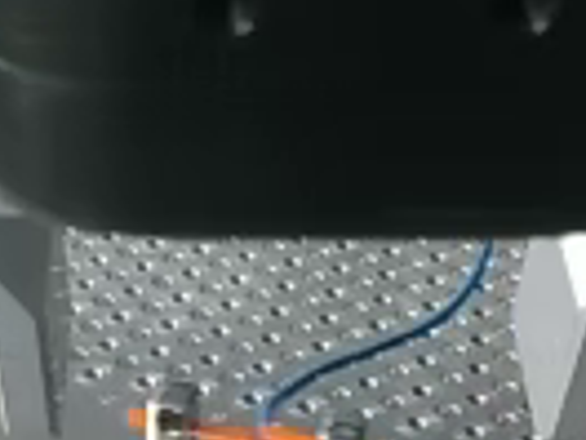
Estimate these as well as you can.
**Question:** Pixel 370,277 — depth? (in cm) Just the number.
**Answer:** 56.6

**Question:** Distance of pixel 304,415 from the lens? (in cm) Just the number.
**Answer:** 47.9

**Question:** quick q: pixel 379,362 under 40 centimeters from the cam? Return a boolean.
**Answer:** false

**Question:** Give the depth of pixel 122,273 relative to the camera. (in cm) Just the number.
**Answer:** 55.6

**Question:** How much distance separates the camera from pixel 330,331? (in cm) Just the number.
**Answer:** 52.9

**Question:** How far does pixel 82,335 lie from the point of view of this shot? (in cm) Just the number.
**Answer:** 51.3

